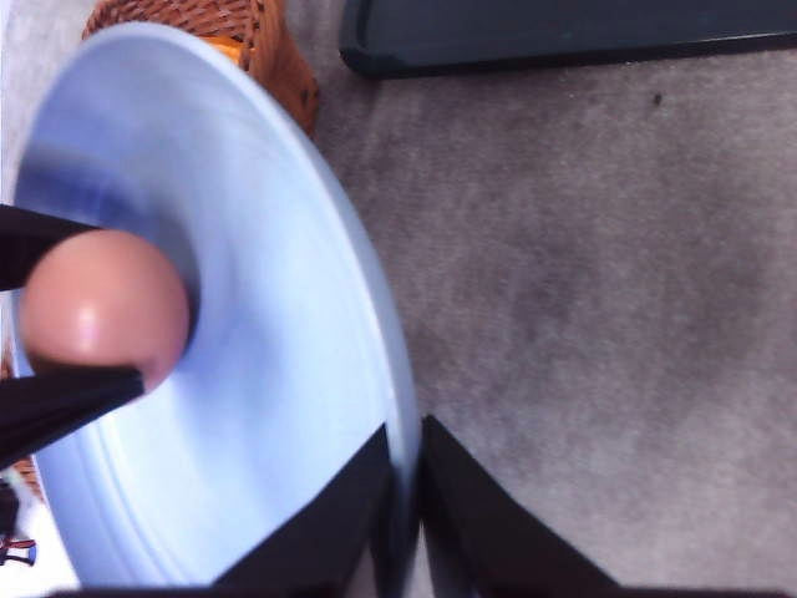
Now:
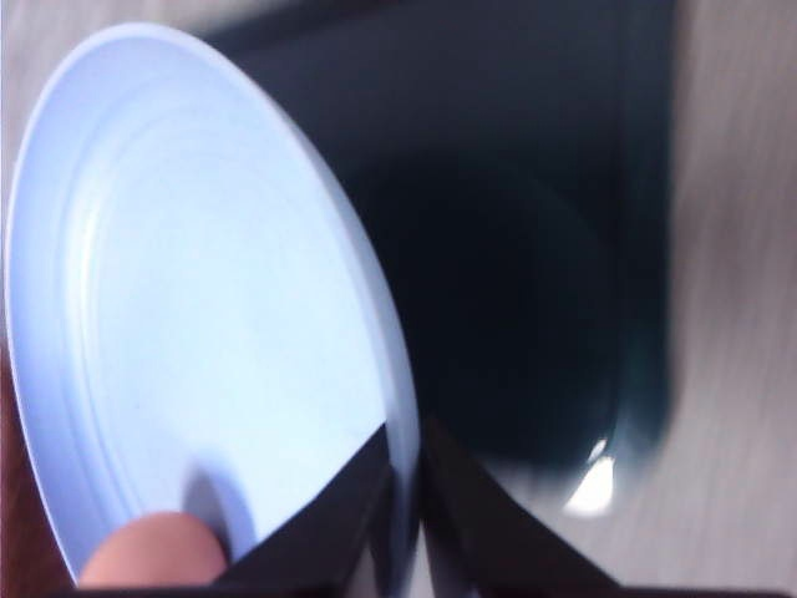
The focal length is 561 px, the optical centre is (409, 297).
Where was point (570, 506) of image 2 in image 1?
out of view
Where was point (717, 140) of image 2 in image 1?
out of view
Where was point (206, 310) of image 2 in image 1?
out of view
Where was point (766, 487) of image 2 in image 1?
out of view
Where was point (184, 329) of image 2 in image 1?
out of view
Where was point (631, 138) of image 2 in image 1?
out of view
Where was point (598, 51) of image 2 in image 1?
out of view
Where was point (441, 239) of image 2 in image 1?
out of view
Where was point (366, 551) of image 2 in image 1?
on the gripper
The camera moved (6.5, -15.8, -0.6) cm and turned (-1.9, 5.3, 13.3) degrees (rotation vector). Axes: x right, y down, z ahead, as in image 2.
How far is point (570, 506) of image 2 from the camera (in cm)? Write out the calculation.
Same point in image 1: out of view, so can't triangulate
Depth ≈ 16.5 cm
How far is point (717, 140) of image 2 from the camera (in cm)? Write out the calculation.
Same point in image 1: out of view, so can't triangulate
Depth ≈ 14.3 cm
